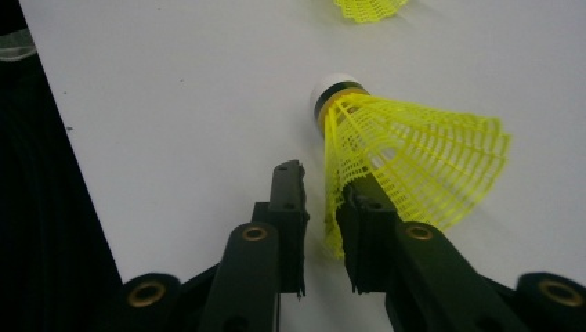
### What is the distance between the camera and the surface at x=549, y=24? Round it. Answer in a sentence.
The surface at x=549, y=24 sits 0.20 meters from the camera.

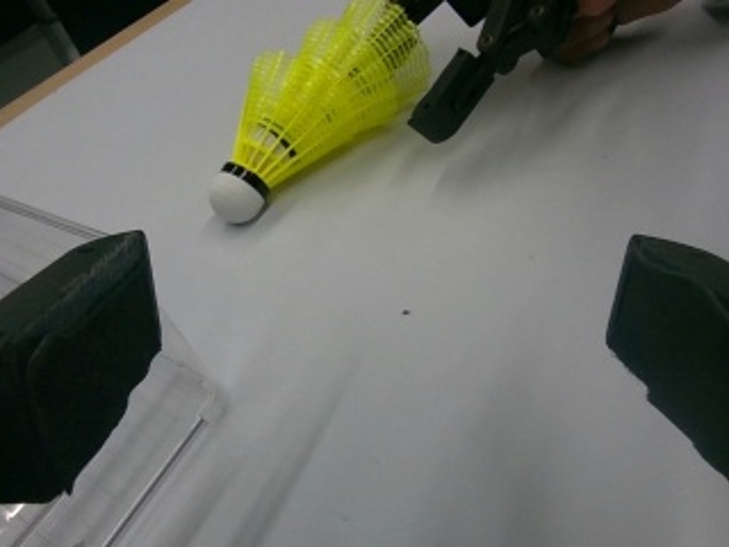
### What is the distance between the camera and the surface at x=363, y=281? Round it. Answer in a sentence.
The surface at x=363, y=281 sits 0.21 meters from the camera.

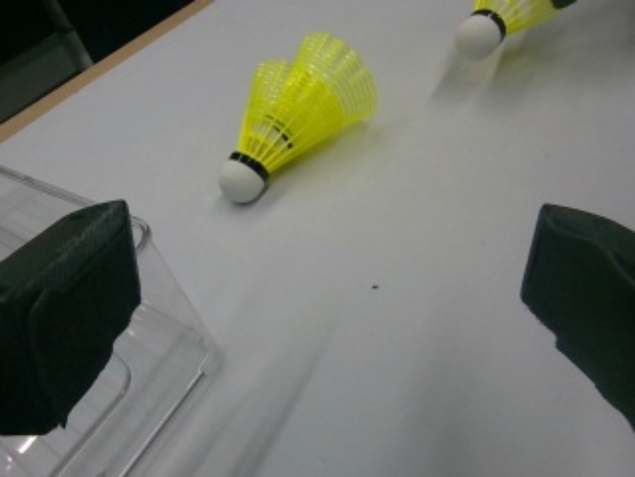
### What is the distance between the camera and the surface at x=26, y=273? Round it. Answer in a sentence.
The surface at x=26, y=273 sits 0.06 meters from the camera.

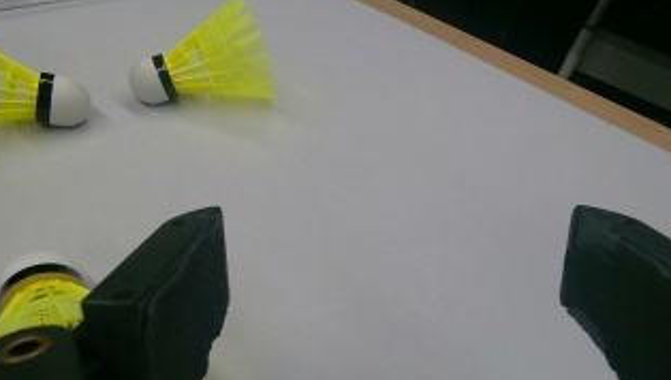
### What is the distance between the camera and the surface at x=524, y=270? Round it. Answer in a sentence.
The surface at x=524, y=270 sits 0.24 meters from the camera.

